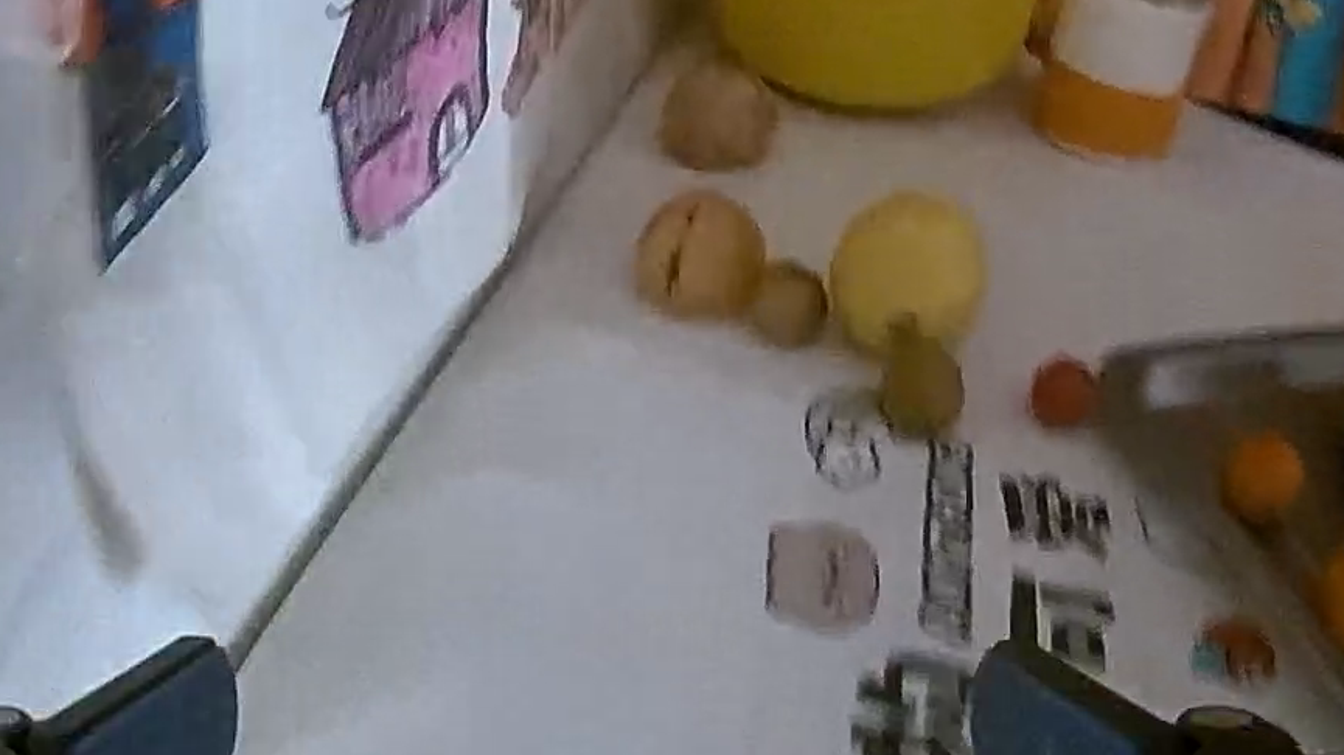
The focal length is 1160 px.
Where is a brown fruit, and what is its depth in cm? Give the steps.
Pixel: (701, 255)
Endpoints: (699, 191), (699, 319)
Apparent size = 319 - 191 = 128 px
Actual size ≈ 4.5 cm
Depth = focal length × actual size / apparent size = 1160 × 4.5 / 128 = 40.8 cm
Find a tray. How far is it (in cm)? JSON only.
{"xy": [1211, 395], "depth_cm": 38.9}
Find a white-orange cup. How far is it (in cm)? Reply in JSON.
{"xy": [1133, 10], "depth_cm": 50.1}
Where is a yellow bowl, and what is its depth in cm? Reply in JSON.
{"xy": [822, 24], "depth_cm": 51.3}
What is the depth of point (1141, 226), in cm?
49.9
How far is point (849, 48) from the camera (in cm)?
52.2
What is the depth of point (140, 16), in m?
0.181
